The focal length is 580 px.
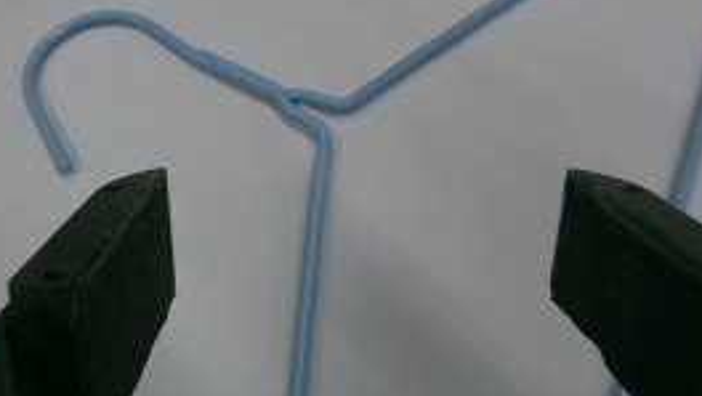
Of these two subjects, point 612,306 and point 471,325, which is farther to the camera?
point 471,325

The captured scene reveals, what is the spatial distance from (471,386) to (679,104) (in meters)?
0.111

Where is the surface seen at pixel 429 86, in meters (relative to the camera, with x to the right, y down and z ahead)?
(0.024, -0.035, 0.182)

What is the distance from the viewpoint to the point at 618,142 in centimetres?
17.7

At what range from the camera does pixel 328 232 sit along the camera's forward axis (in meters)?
0.159

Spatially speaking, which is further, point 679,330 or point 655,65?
point 655,65

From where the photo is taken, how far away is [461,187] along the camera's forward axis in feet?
0.548

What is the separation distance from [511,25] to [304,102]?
0.076 meters

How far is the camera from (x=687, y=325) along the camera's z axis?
2.91 inches

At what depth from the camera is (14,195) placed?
6.20 inches

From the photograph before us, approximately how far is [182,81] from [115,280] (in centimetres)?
11.7

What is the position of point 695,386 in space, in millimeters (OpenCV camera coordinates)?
(41, 23, 73)

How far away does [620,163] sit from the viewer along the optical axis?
173 mm

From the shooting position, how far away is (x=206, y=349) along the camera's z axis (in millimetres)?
143

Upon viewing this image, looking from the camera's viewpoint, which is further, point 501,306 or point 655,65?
point 655,65

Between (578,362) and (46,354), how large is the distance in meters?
0.125

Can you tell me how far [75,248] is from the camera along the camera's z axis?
0.231 ft
